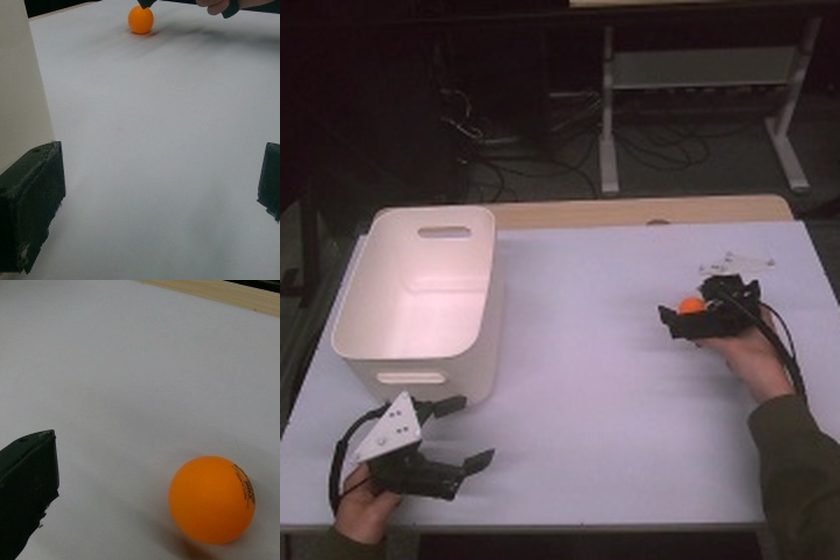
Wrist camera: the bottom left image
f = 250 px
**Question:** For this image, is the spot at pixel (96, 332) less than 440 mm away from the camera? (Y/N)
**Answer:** Y

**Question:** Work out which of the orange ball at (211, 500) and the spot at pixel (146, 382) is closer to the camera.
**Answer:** The nearer one is the orange ball at (211, 500).

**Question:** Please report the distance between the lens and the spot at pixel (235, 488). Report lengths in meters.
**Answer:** I'd say 0.107 m.

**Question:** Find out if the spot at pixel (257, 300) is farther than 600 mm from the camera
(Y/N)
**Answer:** N

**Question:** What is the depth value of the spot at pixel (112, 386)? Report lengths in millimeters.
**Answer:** Looks like 195 mm.

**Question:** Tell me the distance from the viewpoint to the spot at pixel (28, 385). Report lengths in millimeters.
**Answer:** Estimated at 203 mm.

